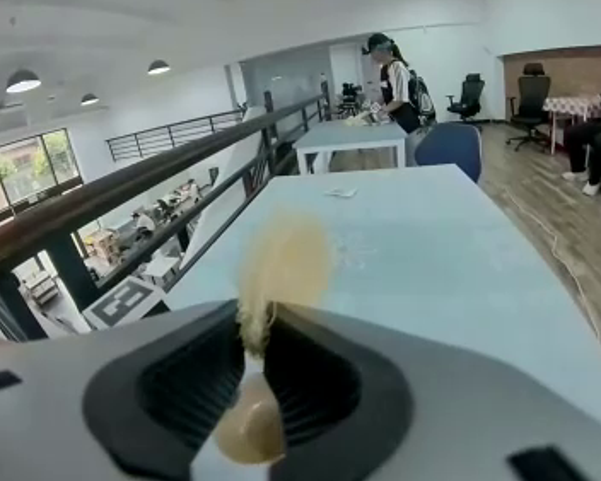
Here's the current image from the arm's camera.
Is the camera more than 2 m away from point 415,29? Yes or no?
Answer: Yes
Please identify which of point 192,292 and point 414,41 is nearest the camera.
Answer: point 192,292
Estimate how far from the lens point 309,140 is. Give it in metres.
Answer: 1.89
Estimate the camera's range to point 287,12. Give it in metres.
Answer: 4.01
How far is point 427,17 from where the picture was taken, in metres?
Answer: 3.69
How far is point 58,45 from me, looking through this camera, in metres?
Answer: 2.59
Taking depth into account, what's the distance between point 414,41 and point 415,29, in metres?
Answer: 0.25
